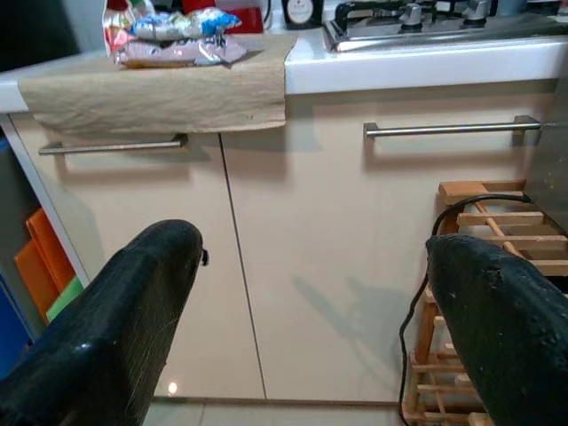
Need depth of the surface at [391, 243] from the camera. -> 52.4 cm
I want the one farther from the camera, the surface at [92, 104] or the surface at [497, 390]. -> the surface at [92, 104]
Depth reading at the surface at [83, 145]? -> 47.7 cm
